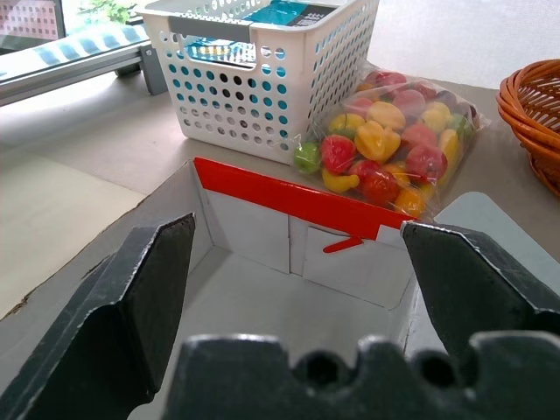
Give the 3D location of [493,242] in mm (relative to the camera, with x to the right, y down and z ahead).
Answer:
(46, 7, 74)

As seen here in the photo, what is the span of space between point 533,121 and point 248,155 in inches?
9.80

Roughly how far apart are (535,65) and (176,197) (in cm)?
40.3

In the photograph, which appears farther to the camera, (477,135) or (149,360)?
(477,135)

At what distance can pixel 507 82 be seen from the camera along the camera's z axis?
34.1 cm

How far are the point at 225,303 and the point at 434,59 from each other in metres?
0.602

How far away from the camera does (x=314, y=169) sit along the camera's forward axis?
31.5cm

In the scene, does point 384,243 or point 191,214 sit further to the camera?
point 384,243

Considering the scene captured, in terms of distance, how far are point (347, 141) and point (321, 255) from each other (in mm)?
125

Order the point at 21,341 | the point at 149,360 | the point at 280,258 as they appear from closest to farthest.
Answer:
1. the point at 149,360
2. the point at 21,341
3. the point at 280,258

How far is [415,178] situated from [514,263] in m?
0.233

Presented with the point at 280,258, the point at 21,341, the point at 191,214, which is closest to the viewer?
the point at 191,214

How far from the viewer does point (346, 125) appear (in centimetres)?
32.4

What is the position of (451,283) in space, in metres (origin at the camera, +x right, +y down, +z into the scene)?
(0.040, 0.017, 0.079)

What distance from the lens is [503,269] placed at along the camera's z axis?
0.066 meters

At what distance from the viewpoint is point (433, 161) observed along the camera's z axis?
0.951ft

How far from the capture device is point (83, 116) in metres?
0.437

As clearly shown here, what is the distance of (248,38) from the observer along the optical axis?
263 mm

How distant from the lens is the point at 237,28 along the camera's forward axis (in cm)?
26.3

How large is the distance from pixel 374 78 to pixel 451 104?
90 millimetres

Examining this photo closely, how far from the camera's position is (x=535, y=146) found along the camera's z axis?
0.265 metres

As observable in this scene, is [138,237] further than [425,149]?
No

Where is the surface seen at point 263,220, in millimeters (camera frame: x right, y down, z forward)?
(-9, 8, 232)
